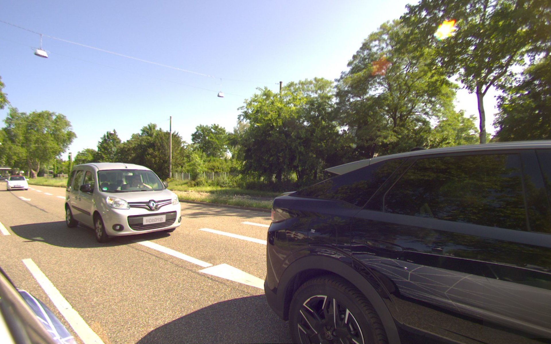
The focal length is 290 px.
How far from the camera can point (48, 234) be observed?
723 centimetres

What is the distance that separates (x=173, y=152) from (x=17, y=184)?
23.6 m

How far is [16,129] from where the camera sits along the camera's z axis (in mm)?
69105

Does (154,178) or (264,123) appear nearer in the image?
(154,178)

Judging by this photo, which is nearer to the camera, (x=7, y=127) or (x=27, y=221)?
(x=27, y=221)

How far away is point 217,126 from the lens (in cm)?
6202

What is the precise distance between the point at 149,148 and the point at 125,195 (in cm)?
5048

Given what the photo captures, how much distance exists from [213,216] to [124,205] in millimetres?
4223

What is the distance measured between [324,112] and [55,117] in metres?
82.2

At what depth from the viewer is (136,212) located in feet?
20.0

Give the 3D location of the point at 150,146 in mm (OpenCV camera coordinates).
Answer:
(-22094, -4403, 52259)

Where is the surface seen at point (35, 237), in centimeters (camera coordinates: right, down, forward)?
(-561, 154, 681)

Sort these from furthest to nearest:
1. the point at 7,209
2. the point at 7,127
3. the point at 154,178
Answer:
the point at 7,127 > the point at 7,209 > the point at 154,178

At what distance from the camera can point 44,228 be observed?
319 inches

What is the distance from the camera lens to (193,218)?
9.80 meters

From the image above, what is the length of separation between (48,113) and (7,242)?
295 ft

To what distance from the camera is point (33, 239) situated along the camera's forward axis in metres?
6.57

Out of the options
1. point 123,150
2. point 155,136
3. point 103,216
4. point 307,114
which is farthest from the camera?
point 123,150

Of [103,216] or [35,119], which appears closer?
[103,216]

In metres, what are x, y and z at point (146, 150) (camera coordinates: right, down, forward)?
(-23.12, -3.78, 52.93)

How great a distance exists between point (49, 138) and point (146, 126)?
3436 cm

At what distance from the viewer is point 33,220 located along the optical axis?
9.56 m

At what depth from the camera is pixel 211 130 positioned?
64.0 m
